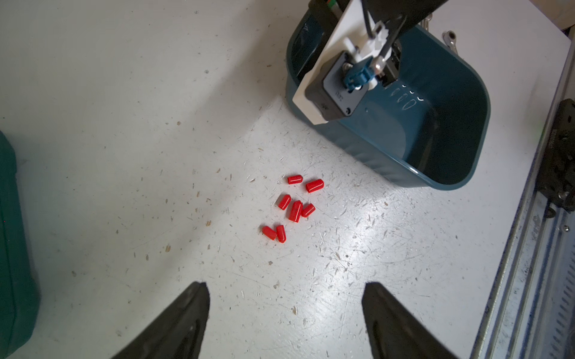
**Question:** Quick one: lateral offset from the jaws to the teal storage box @ (414, 130) in centimeters? Format: JSON Count right as positive.
**Answer:** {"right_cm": 18.8}

**Question:** What is the forward (approach-axis) distance from the jaw tips to the teal storage box @ (414, 130) in centimeters? Format: JSON
**Answer:** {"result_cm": 23.0}

